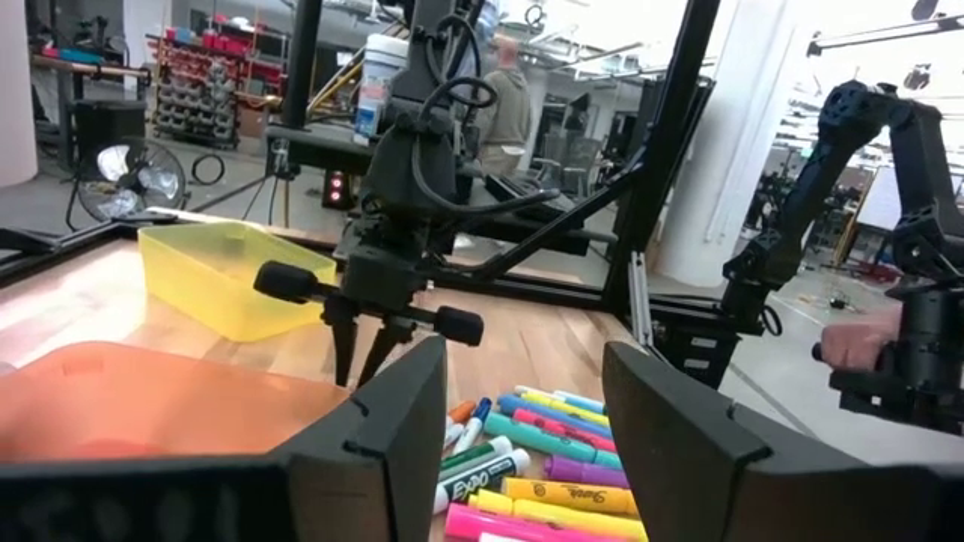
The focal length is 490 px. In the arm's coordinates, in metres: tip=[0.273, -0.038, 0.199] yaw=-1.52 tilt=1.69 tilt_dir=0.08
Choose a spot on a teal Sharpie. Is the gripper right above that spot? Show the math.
Teal Sharpie: pixel (523, 434)
Going straight down, the gripper lands: below the picture
Gap right in the picture ≈ 0.057 m
Gap up in the picture ≈ 0.260 m
Picture right, in the arm's axes = (cos(yaw), sin(yaw)) = (cos(-1.52), sin(-1.52)) = (0.051, -0.999)
Picture up, in the arm's axes = (-sin(yaw), cos(yaw)) = (0.999, 0.051)
Move = gap right × picture right + gap up × picture up = 0.057 × (0.051, -0.999) + 0.260 × (0.999, 0.051) = (0.263, -0.044) m
Goal = tip + move = (0.273, -0.038) + (0.263, -0.044) = (0.536, -0.082) m
Distance to move = √(0.263² + (-0.044)²) = 0.267 m
Lined up (within 0.02 m)? 0.267 ≥ 0.02, so no
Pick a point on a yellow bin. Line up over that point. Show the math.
Yellow bin: pixel (238, 313)
Going straight down, the gripper lands: below the picture
Gap right in the picture ≈ -0.224 m
Gap up in the picture ≈ 0.347 m
Picture right, in the arm's axes = (cos(yaw), sin(yaw)) = (cos(-1.52), sin(-1.52)) = (0.051, -0.999)
Picture up, in the arm's axes = (-sin(yaw), cos(yaw)) = (0.999, 0.051)
Move = gap right × picture right + gap up × picture up = -0.224 × (0.051, -0.999) + 0.347 × (0.999, 0.051) = (0.335, 0.241) m
Goal = tip + move = (0.273, -0.038) + (0.335, 0.241) = (0.608, 0.203) m
Distance to move = √(0.335² + 0.241²) = 0.413 m
Already lined up (within 0.02 m)? 0.413 ≥ 0.02, so no
